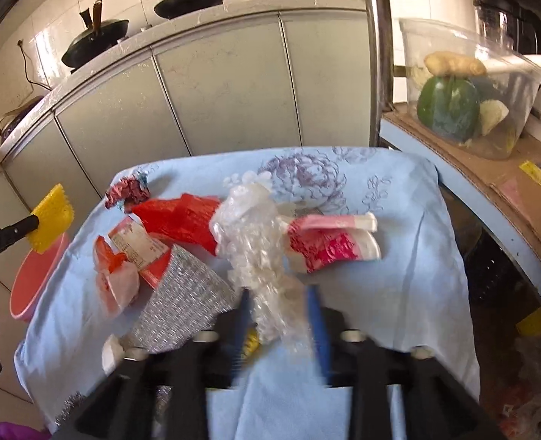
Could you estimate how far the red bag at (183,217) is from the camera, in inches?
approx. 8.3in
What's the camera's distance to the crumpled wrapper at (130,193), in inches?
approx. 11.8in
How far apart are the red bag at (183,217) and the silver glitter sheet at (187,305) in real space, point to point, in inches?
approx. 3.3in
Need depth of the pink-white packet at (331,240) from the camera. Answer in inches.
approx. 7.3in
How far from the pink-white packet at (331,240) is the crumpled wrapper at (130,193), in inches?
approx. 11.4in
